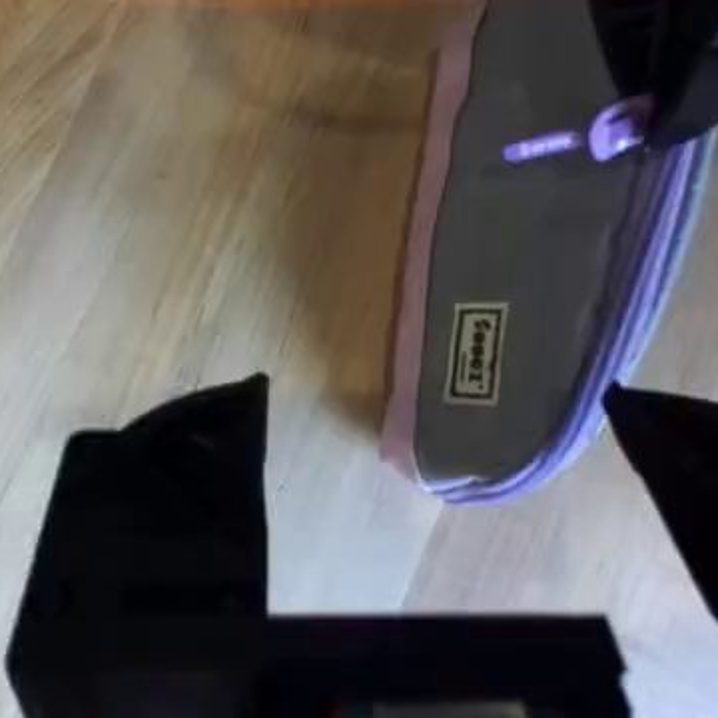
I'm about to grab the small label. How wide is it?
=> 1.9 cm
how long the small label in real life
=> 3.9 cm
